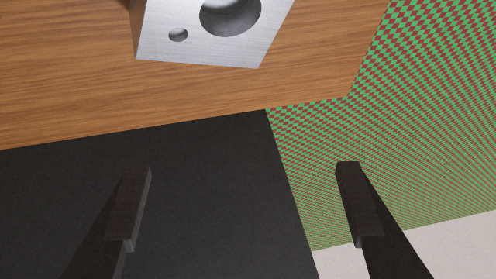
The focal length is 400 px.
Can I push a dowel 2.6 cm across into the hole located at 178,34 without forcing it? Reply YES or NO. NO
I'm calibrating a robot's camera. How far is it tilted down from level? 30 degrees
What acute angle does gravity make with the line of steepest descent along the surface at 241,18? 0 degrees
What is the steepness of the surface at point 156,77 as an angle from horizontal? 0 degrees
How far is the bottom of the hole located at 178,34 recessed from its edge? 0.5 cm
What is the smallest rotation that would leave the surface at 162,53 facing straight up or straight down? 0 degrees
